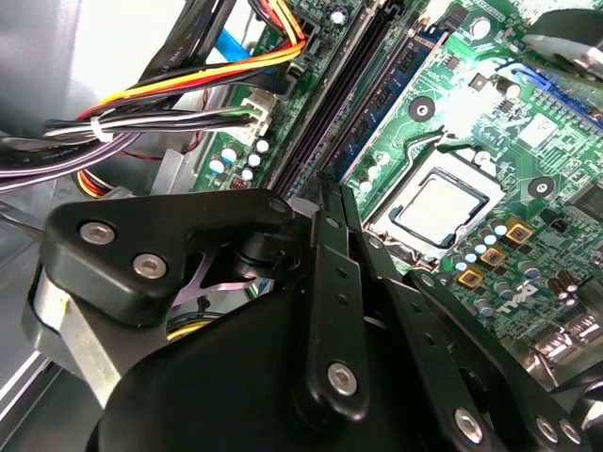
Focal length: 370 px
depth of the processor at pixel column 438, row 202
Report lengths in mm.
192 millimetres
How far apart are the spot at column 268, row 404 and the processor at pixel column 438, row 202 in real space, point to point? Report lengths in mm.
155 millimetres
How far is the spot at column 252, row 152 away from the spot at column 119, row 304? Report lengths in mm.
125 millimetres
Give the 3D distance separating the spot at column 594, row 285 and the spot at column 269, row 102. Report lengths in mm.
208 millimetres
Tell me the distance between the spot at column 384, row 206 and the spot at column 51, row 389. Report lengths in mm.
213 millimetres
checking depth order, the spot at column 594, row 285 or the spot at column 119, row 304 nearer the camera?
the spot at column 119, row 304
